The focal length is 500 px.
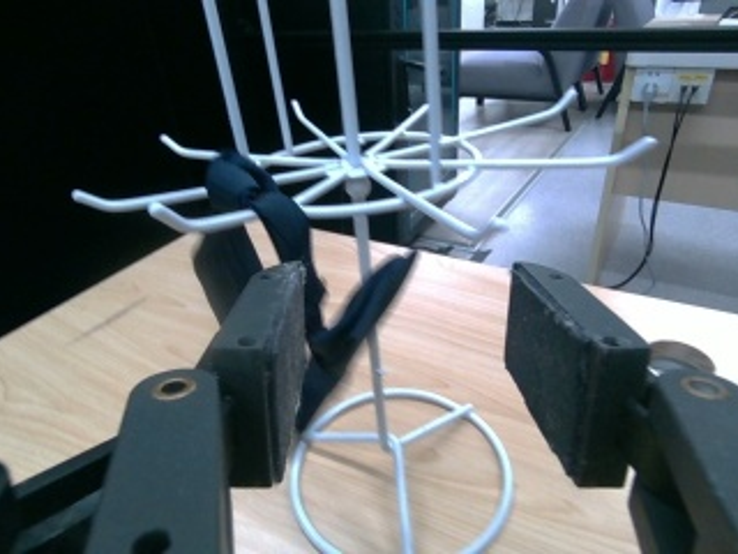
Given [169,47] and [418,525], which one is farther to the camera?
[169,47]

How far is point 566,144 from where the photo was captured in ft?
8.995

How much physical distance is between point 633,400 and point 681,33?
1.013 meters

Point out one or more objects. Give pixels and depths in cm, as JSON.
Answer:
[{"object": "light desk", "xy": [732, 128], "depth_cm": 119.0}]

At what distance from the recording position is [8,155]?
88.2 centimetres

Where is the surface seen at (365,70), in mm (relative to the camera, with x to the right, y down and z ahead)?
(-9, -543, 1316)

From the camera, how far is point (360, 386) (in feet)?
1.257

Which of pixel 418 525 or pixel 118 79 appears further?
pixel 118 79

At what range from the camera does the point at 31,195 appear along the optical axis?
92.9cm

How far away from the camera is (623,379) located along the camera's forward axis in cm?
7.1

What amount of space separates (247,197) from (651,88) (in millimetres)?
1365

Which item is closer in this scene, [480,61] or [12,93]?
[12,93]

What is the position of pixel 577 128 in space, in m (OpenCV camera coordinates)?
(1.235, -0.880, 2.959)

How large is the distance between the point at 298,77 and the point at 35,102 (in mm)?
626

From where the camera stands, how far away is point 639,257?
1.692m

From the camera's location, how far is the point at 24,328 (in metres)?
0.480

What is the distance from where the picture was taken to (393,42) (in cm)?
113.3

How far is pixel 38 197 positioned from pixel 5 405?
2.266ft
